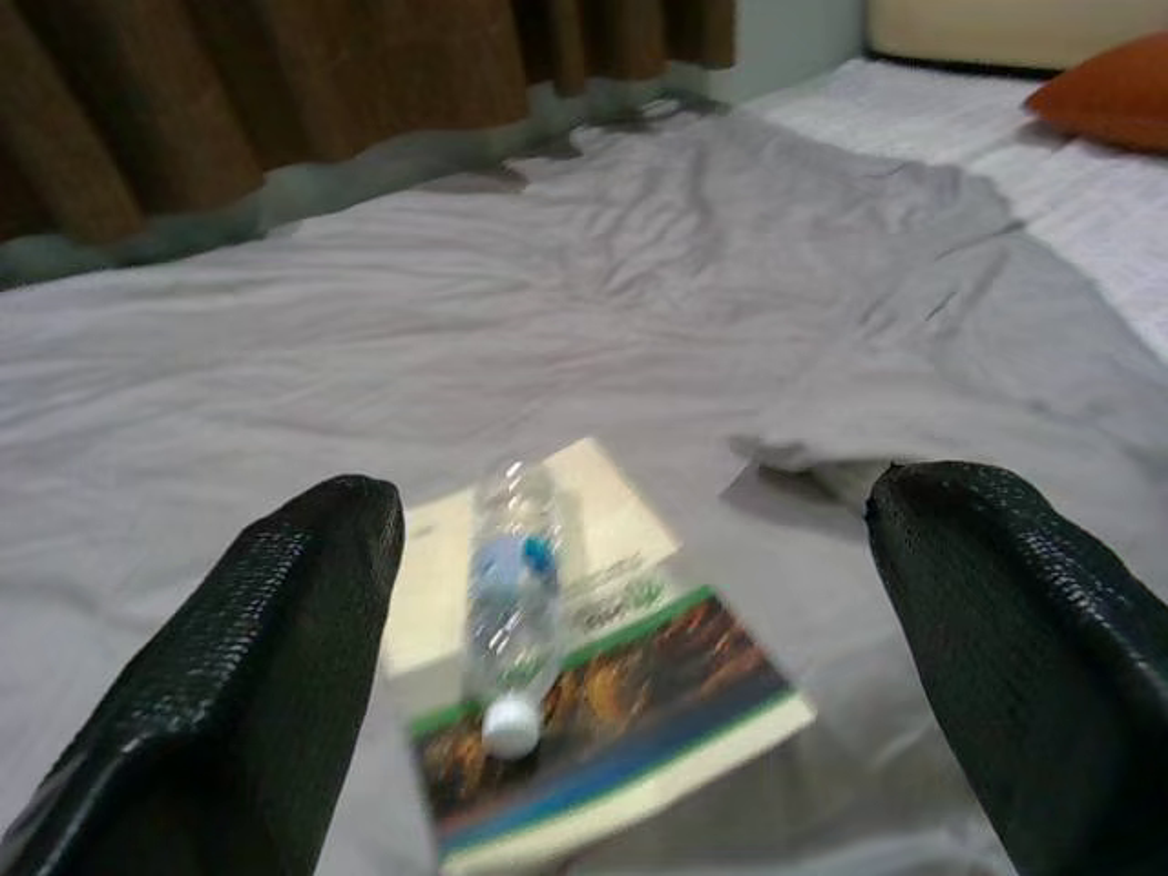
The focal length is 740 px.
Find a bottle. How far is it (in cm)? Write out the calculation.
Pixel: (513, 619)
Edge pixels: (469, 610), (559, 610)
Apparent size = 559 − 469 = 90 px
Real size ≈ 5.2 cm
Depth = focal length × real size ÷ apparent size = 740 × 5.2 ÷ 90 = 42.8 cm
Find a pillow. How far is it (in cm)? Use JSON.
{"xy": [1114, 99], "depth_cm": 89.6}
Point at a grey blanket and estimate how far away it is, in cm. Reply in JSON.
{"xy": [719, 296], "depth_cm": 77.3}
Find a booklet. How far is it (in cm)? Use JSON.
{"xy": [667, 698], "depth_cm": 40.6}
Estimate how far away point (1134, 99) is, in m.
0.880
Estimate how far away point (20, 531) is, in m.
0.583
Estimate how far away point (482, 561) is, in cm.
45.0
